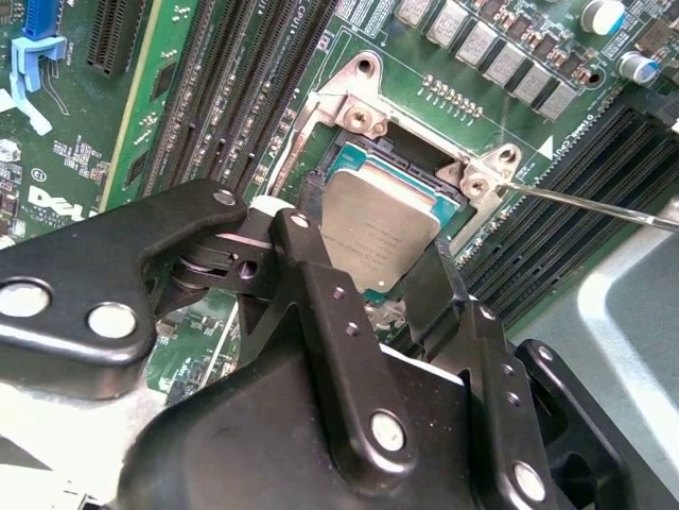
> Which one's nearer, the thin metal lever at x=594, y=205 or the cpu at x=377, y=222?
The thin metal lever is in front.
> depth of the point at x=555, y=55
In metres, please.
0.122 meters, roughly.
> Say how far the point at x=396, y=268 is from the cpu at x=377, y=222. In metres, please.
I get 0.021 meters.
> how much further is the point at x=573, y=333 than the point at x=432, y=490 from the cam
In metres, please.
Around 0.101 meters, I think.
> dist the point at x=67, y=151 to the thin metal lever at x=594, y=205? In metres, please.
Roughly 0.164 meters.
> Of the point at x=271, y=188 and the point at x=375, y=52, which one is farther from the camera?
Farther: the point at x=271, y=188
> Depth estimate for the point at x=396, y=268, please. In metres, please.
The point at x=396, y=268 sits about 0.157 meters away.
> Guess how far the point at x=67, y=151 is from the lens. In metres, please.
Around 0.142 meters.
